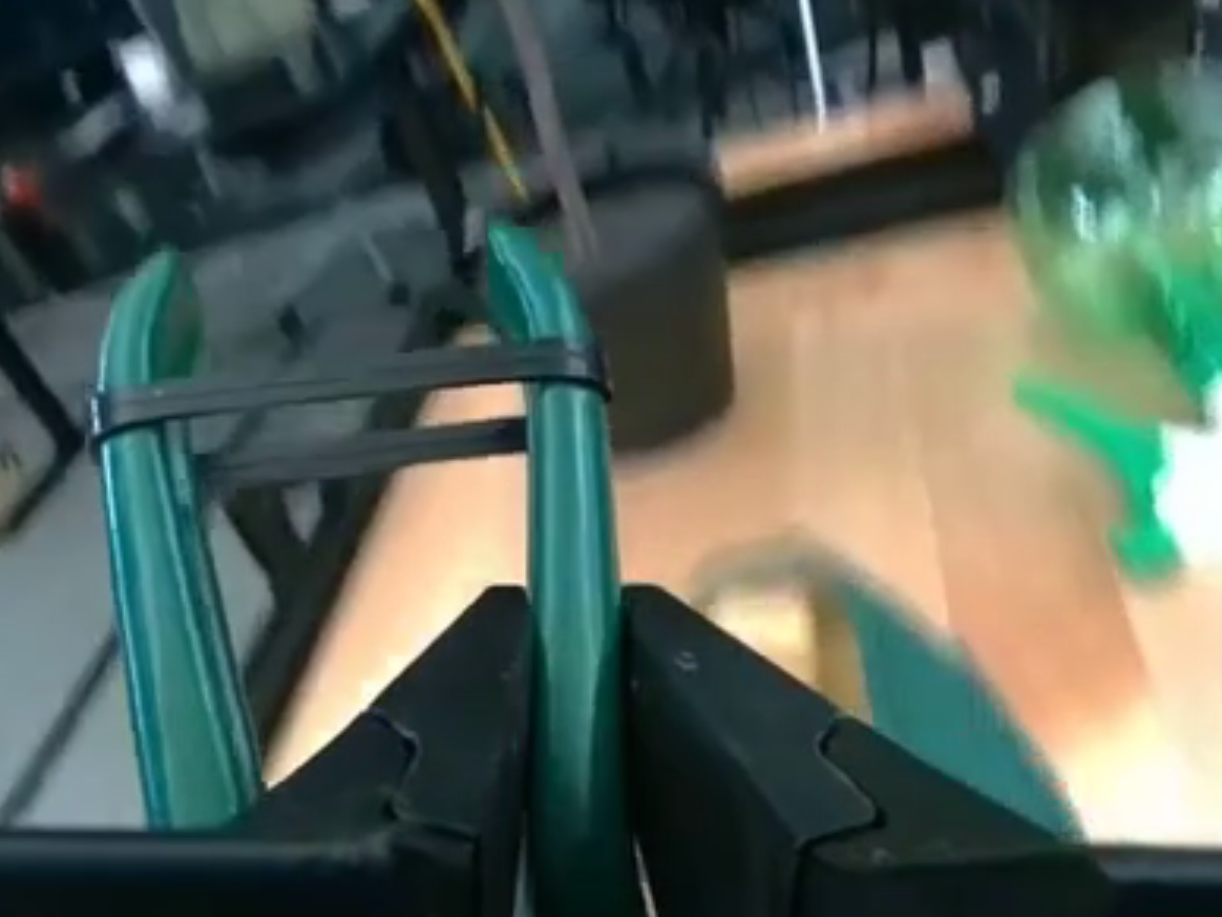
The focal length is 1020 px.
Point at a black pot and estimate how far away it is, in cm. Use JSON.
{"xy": [656, 272], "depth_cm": 38.7}
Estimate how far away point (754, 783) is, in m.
0.07
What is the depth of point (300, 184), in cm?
296.7
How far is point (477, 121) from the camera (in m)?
2.21
